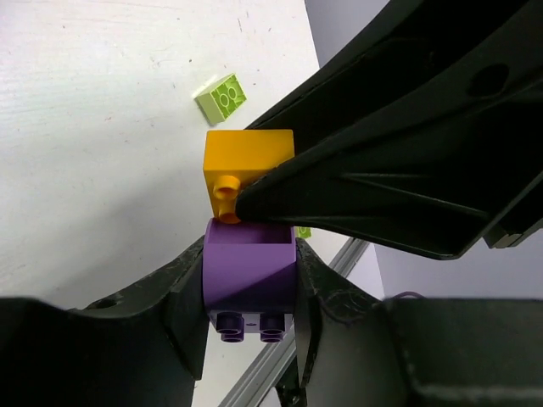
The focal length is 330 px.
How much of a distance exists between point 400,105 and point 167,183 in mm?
248

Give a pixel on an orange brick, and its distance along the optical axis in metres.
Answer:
[248, 157], 0.116 metres

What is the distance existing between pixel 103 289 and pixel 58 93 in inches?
5.75

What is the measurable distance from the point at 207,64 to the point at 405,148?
0.306 m

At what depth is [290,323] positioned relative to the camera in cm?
12.9

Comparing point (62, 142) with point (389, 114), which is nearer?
point (389, 114)

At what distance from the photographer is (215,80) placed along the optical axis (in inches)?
14.04

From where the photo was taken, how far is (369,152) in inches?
3.74

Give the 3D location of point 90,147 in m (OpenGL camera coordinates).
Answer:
(-0.132, 0.045, -0.249)

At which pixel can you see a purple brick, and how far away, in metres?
(249, 284), 0.118 metres

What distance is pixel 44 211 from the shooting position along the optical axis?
223mm

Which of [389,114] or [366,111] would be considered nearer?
[389,114]

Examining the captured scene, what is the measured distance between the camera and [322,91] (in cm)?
11.6

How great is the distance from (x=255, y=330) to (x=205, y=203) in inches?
8.45

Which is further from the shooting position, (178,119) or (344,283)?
(178,119)

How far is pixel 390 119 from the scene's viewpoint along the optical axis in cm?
8.9

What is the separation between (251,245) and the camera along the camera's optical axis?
0.120 metres

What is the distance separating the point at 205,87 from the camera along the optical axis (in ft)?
1.135

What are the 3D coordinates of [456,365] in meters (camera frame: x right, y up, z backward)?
(0.018, -0.015, -0.030)
